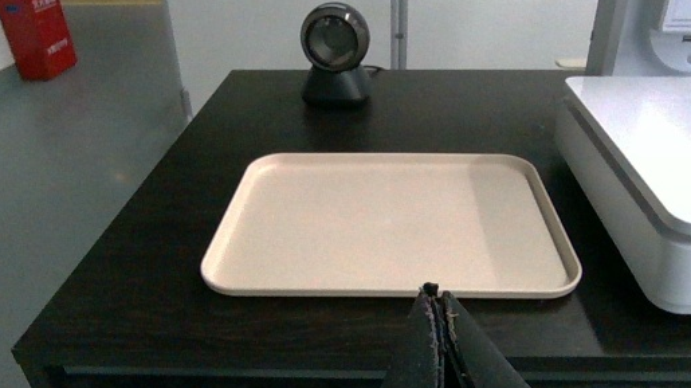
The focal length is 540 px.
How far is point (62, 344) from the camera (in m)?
0.381
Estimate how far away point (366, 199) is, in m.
0.538
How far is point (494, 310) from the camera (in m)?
0.403
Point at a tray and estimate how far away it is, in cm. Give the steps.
Pixel: (314, 223)
Opposite edges: (221, 223), (561, 226)
Size in the image = √((561 - 221)² + (226 - 223)²) = 340 px
Actual size ≈ 30.4 cm
Distance = focal length × actual size / size in the image = 540 × 30.4 / 340 = 48.3 cm
